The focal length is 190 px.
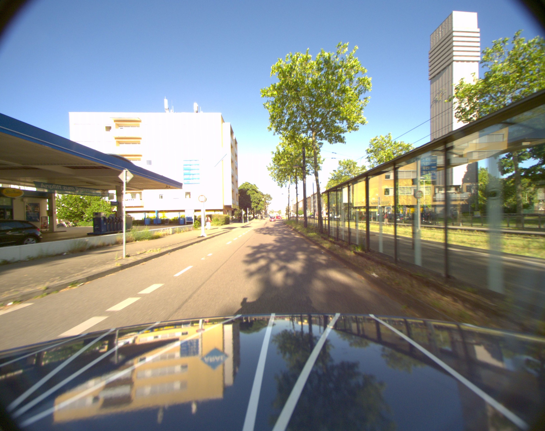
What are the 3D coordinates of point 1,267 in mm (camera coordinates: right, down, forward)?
(-8613, 1565, 6054)

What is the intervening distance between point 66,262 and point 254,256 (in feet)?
22.1

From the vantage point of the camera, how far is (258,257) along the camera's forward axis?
25.4ft

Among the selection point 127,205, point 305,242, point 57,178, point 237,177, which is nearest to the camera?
point 305,242

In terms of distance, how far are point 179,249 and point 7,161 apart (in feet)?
34.5

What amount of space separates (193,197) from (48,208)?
17.8 meters

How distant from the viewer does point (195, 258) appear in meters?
7.97

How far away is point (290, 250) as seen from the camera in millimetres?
8784

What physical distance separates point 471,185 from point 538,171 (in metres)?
23.5

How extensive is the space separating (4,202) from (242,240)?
65.5ft

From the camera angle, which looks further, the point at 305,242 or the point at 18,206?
the point at 18,206

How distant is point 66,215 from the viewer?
28518 mm

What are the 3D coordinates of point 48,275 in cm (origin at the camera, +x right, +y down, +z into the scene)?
(-645, 165, 549)

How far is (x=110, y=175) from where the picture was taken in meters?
14.4

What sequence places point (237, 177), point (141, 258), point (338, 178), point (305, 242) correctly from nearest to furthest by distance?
point (141, 258)
point (305, 242)
point (338, 178)
point (237, 177)

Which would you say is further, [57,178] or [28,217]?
[28,217]

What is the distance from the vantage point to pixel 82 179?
1480 centimetres

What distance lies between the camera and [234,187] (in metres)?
39.1

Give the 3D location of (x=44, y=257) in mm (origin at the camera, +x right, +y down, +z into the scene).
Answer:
(-8538, 1473, 7132)

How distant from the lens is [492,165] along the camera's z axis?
8.09 ft

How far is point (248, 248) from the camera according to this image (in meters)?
10.1

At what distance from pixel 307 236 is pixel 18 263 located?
12.4 meters

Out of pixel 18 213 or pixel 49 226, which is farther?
pixel 49 226
